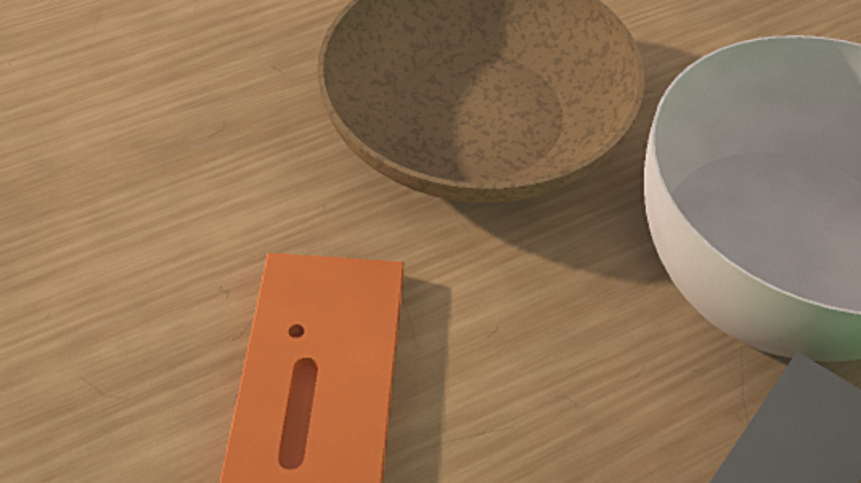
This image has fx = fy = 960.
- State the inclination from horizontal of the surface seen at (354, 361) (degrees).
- 0 deg
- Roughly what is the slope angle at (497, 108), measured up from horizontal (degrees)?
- 0 deg
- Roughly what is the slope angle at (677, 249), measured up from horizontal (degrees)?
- 83 deg
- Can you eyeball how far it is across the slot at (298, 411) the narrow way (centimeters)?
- 1 centimeter
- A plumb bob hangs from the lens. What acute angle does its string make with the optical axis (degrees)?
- 36 deg
